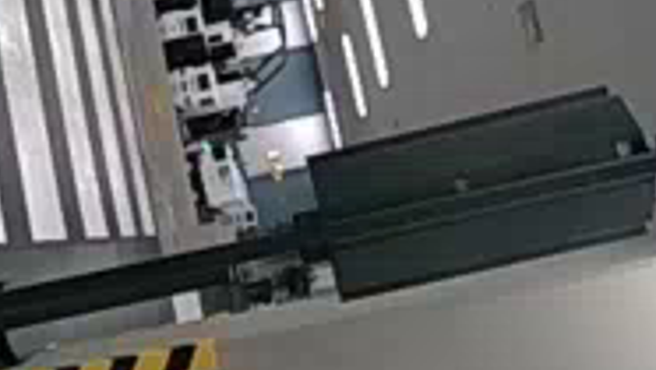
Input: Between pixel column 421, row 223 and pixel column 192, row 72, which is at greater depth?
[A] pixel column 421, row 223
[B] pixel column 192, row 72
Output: [B] pixel column 192, row 72
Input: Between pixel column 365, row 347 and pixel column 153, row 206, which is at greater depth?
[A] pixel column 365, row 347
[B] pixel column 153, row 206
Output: [B] pixel column 153, row 206
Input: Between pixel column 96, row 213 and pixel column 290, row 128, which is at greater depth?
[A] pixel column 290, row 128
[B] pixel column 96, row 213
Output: [A] pixel column 290, row 128
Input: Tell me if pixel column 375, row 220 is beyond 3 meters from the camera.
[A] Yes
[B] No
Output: [B] No
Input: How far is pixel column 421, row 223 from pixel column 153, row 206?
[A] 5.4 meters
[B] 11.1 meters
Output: [A] 5.4 meters
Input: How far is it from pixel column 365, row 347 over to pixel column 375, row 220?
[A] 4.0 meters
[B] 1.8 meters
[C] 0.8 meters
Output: [C] 0.8 meters
